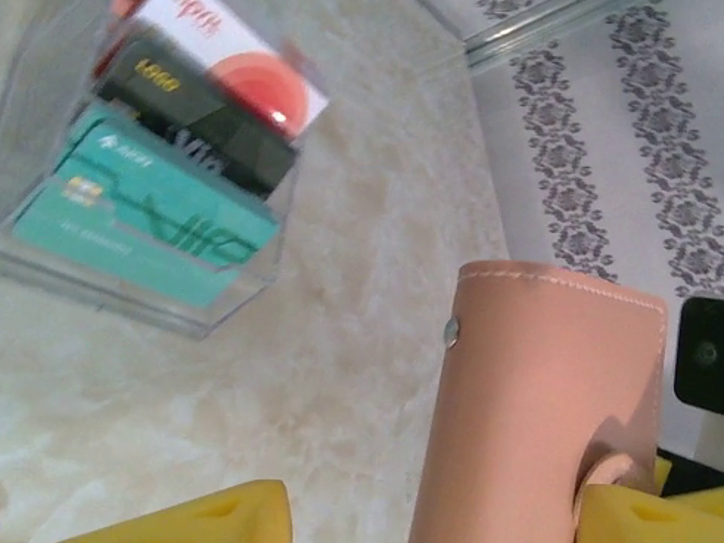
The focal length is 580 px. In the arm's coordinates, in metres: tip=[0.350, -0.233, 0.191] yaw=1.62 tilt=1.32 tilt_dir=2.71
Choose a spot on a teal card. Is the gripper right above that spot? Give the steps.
Teal card: at (146, 226)
Where the gripper would land: left of the image
Error right in the image ≈ 0.013 m
Error up in the image ≈ 0.126 m
Image right, in the arm's axes = (cos(yaw), sin(yaw)) = (cos(1.62), sin(1.62)) = (-0.049, 0.999)
Image up, in the arm's axes = (-sin(yaw), cos(yaw)) = (-0.999, -0.049)
Move = error right · image right + error up · image up = 0.013 · (-0.049, 0.999) + 0.126 · (-0.999, -0.049) = (-0.127, 0.007) m
Target = tip + move = (0.350, -0.233) + (-0.127, 0.007) = (0.223, -0.226) m
Distance to move = √((-0.127)² + 0.007²) = 0.127 m
Lined up (within 0.02 m)? 0.127 ≥ 0.02, so no
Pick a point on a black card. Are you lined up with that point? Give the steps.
Black card: at (196, 124)
Where the gripper would land: left of the image
Error right in the image ≈ 0.006 m
Error up in the image ≈ 0.166 m
Image right, in the arm's axes = (cos(yaw), sin(yaw)) = (cos(1.62), sin(1.62)) = (-0.049, 0.999)
Image up, in the arm's axes = (-sin(yaw), cos(yaw)) = (-0.999, -0.049)
Move = error right · image right + error up · image up = 0.006 · (-0.049, 0.999) + 0.166 · (-0.999, -0.049) = (-0.166, -0.002) m
Target = tip + move = (0.350, -0.233) + (-0.166, -0.002) = (0.184, -0.235) m
Distance to move = √((-0.166)² + (-0.002)²) = 0.166 m
Lined up (within 0.02 m)? 0.166 ≥ 0.02, so no
